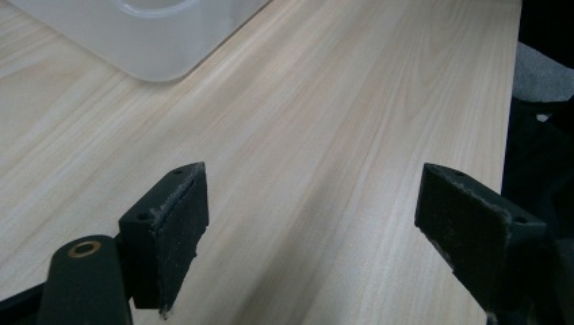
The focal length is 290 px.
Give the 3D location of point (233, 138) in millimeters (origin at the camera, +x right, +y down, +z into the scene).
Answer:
(-28, -13, 156)

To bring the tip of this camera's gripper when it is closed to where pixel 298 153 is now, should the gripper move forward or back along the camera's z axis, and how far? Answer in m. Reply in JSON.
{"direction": "forward", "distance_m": 0.047}

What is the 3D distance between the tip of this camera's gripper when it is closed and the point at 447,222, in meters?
0.05

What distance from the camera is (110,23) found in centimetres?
11.9

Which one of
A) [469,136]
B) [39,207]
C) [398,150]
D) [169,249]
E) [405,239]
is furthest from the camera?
[469,136]

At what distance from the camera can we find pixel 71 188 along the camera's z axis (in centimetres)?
12.7

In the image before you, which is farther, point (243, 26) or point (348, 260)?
point (243, 26)

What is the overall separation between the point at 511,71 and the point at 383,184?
0.18 m

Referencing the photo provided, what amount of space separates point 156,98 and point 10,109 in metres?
0.06

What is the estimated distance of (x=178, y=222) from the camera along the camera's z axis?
0.07 metres

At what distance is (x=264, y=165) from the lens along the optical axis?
0.501 ft

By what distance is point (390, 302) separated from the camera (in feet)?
0.44

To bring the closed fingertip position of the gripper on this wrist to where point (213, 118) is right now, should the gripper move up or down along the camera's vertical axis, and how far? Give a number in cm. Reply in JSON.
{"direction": "up", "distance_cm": 3.1}

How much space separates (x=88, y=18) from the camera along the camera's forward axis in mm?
125

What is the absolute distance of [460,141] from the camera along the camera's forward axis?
192 millimetres

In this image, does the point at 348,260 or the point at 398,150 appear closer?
the point at 348,260

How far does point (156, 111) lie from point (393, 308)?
0.15 meters

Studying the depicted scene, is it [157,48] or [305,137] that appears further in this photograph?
[305,137]

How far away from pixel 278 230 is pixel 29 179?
0.11 meters

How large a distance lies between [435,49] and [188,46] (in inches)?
7.59

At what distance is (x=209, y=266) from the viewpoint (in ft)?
0.41

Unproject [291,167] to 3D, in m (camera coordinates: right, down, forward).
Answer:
(0.002, 0.002, 0.155)

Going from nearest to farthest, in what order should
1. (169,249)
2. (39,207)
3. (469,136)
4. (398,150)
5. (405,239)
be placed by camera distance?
(169,249) < (39,207) < (405,239) < (398,150) < (469,136)

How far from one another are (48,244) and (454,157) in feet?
0.70

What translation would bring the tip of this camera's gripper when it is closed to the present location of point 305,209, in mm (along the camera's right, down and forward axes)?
(-1, 16, 33)

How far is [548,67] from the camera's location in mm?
1567

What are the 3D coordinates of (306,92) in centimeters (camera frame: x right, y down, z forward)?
(1.2, -4.3, 18.2)
